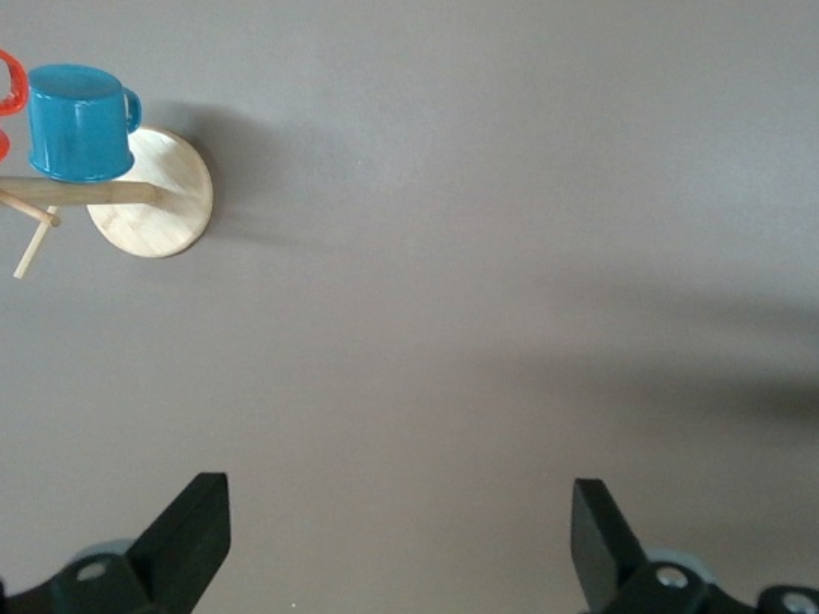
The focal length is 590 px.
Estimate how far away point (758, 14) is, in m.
0.538
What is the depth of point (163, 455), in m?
0.643
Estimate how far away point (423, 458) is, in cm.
62.6
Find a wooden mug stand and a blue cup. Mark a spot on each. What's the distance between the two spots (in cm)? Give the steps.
Wooden mug stand: at (154, 209), depth ≈ 58.6 cm
Blue cup: at (83, 115), depth ≈ 43.3 cm
Gap in the image plane ≈ 5.4 cm
Depth gap = 58.6 - 43.3 = 15.3 cm
Distance = √(gap in the image plane² + depth gap²) = √(5.4² + 15.3²) = 16.2 cm
